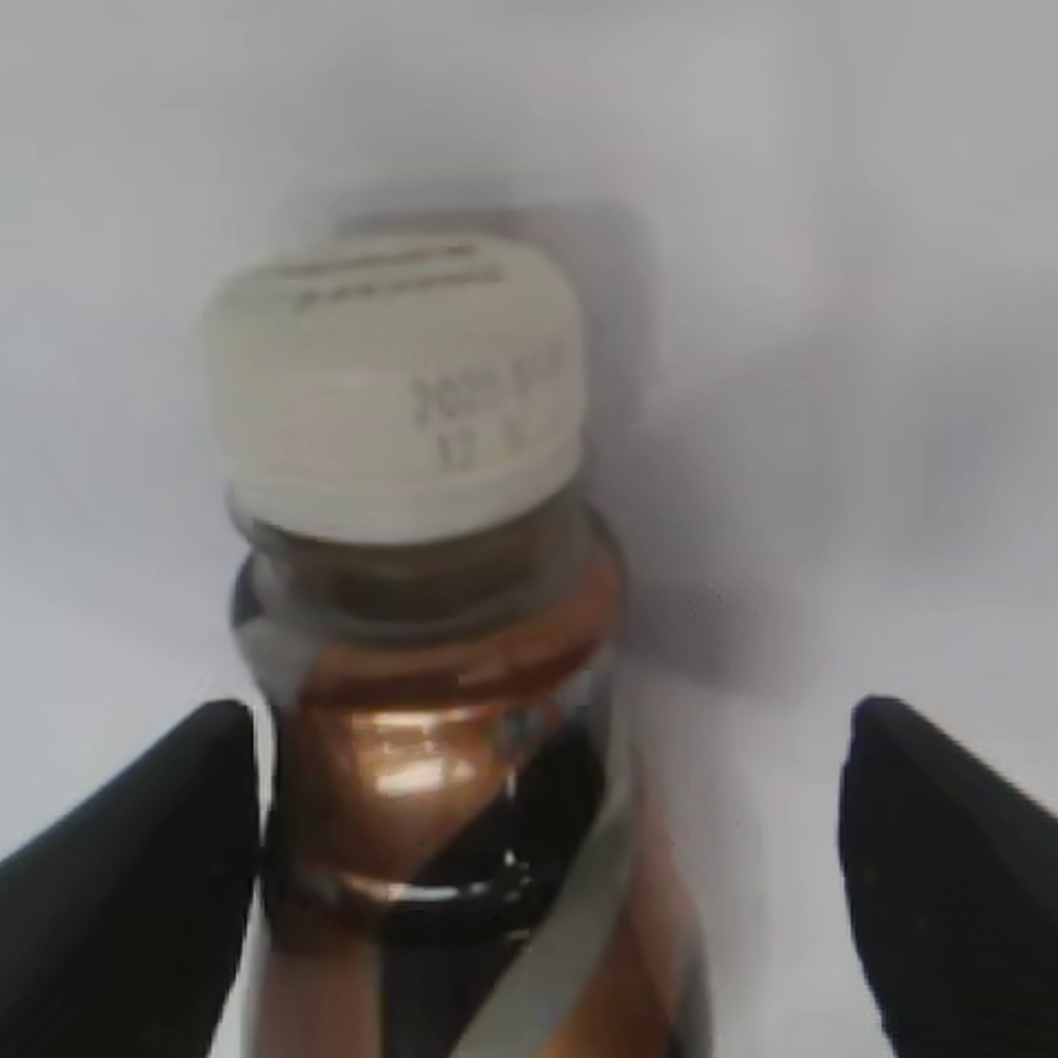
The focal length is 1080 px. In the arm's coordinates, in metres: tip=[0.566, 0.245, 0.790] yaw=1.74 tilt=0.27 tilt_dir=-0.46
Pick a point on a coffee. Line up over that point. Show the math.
Coffee: at (430, 730)
Spot straight below the gripper: (551, 780)
Error right in the image ≈ -0.008 m
Error up in the image ≈ 0.022 m
Image right, in the arm's axes = (cos(yaw), sin(yaw)) = (cos(1.74), sin(1.74)) = (-0.168, 0.986)
Image up, in the arm's axes = (-sin(yaw), cos(yaw)) = (-0.986, -0.168)
Move = error right · image right + error up · image up = -0.008 · (-0.168, 0.986) + 0.022 · (-0.986, -0.168) = (-0.020, -0.012) m
Goal = tip + move = (0.566, 0.245) + (-0.020, -0.012) = (0.546, 0.233) m
Length of the move = √((-0.020)² + (-0.012)²) = 0.023 m
Lined up before moving (within 0.02 m)? 0.023 ≥ 0.02, so no
